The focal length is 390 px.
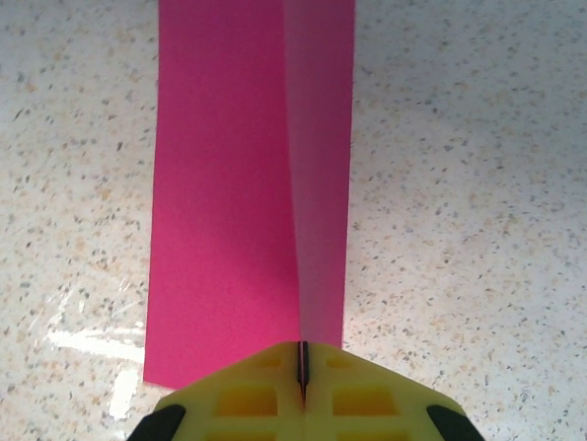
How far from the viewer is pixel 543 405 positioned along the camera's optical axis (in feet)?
0.726

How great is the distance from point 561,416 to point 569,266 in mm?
89

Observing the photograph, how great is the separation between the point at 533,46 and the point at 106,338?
273 millimetres

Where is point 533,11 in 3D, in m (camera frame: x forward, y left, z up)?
(0.205, -0.130, 0.113)

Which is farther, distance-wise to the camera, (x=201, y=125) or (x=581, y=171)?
(x=581, y=171)

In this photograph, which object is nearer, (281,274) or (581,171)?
(281,274)

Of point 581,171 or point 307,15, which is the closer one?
point 307,15

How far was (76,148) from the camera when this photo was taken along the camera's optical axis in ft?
0.617

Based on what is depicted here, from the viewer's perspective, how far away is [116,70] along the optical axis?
0.187 m

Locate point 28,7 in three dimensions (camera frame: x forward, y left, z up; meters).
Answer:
(0.182, 0.125, 0.100)

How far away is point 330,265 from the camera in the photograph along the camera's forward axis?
0.662 feet

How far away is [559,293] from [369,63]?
169mm

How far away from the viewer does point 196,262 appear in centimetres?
19.0

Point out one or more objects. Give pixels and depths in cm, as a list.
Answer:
- pink paper (228, 196): 18.8 cm

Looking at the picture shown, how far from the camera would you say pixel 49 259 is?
190mm

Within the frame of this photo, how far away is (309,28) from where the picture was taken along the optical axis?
0.188 m

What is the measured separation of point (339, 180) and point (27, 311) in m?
0.170

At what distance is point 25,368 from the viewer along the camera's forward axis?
7.58 inches
